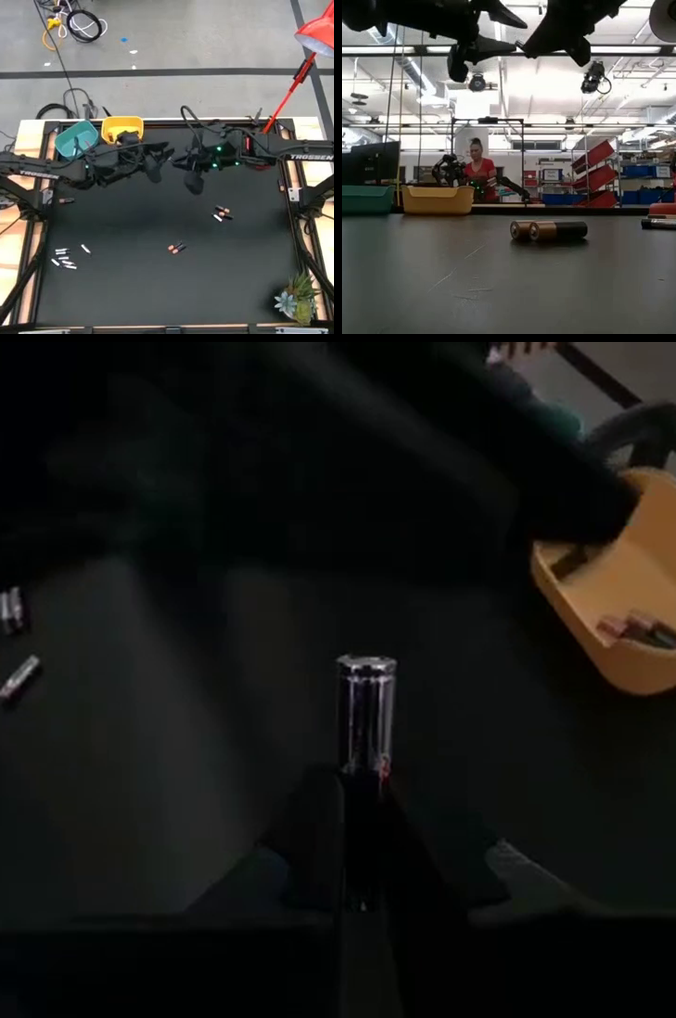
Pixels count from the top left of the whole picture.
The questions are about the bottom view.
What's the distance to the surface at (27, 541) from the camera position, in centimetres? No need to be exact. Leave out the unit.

53

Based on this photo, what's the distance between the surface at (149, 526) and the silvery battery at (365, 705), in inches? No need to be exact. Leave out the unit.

2

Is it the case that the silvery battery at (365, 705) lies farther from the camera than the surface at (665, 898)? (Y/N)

N

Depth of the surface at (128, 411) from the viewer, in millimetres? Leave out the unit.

84

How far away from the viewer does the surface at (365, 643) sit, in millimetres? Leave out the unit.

452

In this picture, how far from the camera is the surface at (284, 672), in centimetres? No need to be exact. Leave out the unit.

44

